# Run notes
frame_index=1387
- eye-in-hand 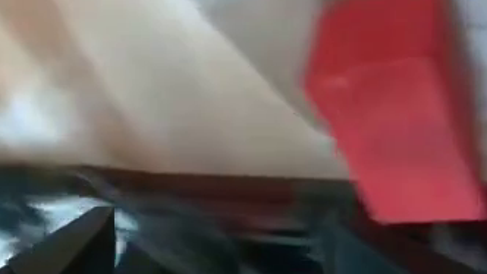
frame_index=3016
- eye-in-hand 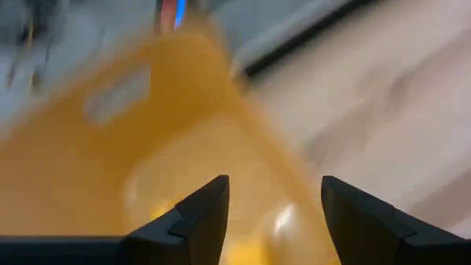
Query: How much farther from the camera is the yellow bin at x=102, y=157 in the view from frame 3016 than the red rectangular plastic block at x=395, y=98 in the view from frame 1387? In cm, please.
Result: 14
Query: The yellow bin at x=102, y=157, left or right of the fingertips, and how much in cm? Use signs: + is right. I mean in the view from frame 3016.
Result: -16
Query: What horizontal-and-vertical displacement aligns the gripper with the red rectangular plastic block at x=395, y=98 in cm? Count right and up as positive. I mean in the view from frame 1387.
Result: (4, 3)
